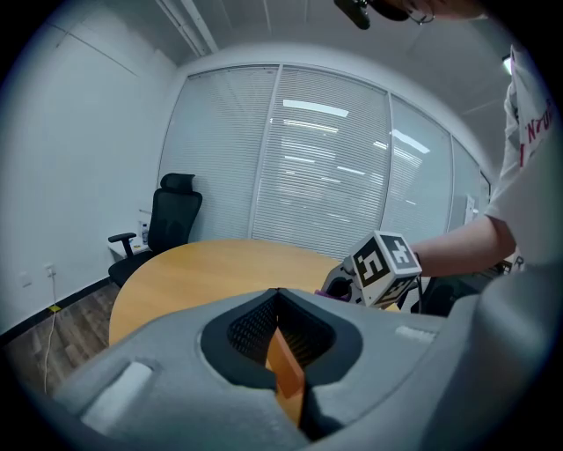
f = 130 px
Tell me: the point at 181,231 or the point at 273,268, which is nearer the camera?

point at 273,268

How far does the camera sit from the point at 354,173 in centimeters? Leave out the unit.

100

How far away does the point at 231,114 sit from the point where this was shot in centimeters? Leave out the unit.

98

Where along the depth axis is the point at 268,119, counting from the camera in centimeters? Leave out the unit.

97

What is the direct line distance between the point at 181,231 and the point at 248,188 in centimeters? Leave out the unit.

67

